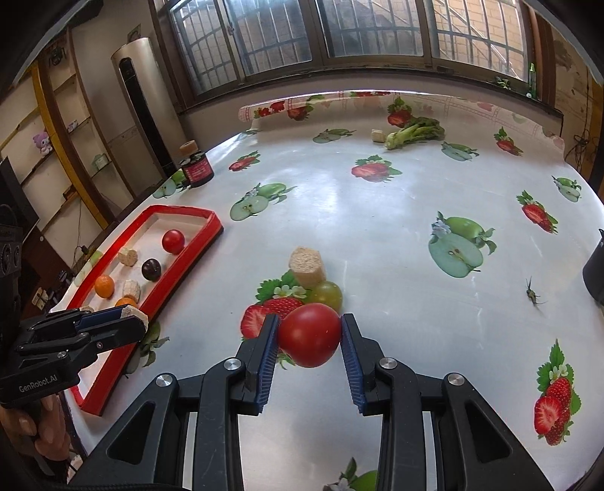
The green grape-like fruit at (x=329, y=295) closer than the glossy red round tomato-like fruit at (x=310, y=334)? True or false? false
How much extra distance from the camera does the fruit-print tablecloth at (x=378, y=227) have compared with the tan cylindrical block at (x=307, y=266)? I need it in millimetres. Roughly is fine. 53
What's the camera depth reading for the small tan block at (x=376, y=135)? I need it in millimetres. Roughly is fine. 378
Looking at this photo, what's the depth of the leafy green vegetable at (x=415, y=132)? I need it in millimetres. Roughly is fine. 355
Which one is closer to the lens, point (x=223, y=182) or point (x=321, y=296), in this image? point (x=321, y=296)
